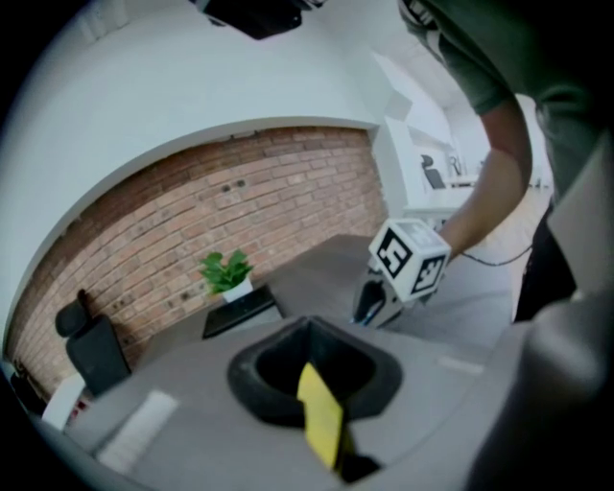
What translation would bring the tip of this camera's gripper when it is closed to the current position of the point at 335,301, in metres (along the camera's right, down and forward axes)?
(0.062, 0.094, 0.257)

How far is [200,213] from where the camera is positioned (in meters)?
0.528

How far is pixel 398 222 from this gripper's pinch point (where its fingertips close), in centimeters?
14.4

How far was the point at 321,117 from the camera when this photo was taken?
23.58 inches

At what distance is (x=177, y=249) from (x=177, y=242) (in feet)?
0.109

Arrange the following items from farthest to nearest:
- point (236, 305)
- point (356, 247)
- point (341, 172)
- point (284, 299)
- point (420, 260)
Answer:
point (341, 172), point (356, 247), point (284, 299), point (236, 305), point (420, 260)

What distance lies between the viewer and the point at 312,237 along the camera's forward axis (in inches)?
31.87

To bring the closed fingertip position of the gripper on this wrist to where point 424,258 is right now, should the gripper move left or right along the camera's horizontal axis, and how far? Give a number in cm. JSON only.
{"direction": "right", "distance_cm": 10.9}

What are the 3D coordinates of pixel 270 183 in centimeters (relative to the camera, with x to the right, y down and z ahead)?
(-19.0, -30.9, 65.9)

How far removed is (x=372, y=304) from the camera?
25.7 cm

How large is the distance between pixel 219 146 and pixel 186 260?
0.532m

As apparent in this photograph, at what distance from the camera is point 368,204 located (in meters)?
1.022

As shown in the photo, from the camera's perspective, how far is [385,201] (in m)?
1.125

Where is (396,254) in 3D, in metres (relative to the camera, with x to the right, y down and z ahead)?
(0.104, 0.010, 0.155)

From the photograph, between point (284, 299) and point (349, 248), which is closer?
point (284, 299)

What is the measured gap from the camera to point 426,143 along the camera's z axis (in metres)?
1.452

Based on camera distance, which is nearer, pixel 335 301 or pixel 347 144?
pixel 335 301

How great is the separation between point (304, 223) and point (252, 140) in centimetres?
50.4

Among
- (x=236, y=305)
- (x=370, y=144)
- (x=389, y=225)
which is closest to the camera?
(x=389, y=225)

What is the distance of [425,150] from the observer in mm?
1507

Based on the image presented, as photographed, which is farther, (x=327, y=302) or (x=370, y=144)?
(x=370, y=144)

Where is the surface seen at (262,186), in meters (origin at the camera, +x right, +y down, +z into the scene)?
(-0.223, -0.288, 0.643)

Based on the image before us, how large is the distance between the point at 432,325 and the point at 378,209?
1044 mm

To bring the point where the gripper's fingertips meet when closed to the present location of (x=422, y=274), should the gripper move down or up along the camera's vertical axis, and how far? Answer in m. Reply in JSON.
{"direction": "up", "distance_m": 0.023}

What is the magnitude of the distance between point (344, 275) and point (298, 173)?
0.584 metres

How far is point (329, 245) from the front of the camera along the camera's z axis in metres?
0.748

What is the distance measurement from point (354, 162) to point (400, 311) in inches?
40.34
